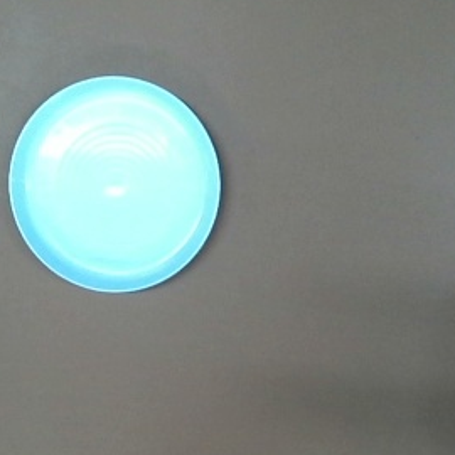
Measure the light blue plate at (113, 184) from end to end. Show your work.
Physical span ≈ 18.3 cm
Edge pixels: (39, 109), (189, 259)
Apparent span = √((189 - 39)² + (259 - 109)²) = 212 px
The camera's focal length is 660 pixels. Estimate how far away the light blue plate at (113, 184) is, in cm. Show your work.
Depth = focal length × physical span / apparent span = 660 × 18.3 / 212 = 57.0 cm
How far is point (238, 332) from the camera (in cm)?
59.8
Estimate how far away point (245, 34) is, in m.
0.557
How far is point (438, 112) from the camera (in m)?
0.556
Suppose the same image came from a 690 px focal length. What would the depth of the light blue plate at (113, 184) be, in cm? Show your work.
Depth = focal length × physical span / apparent span = 690 × 18.3 / 212 = 59.6 cm
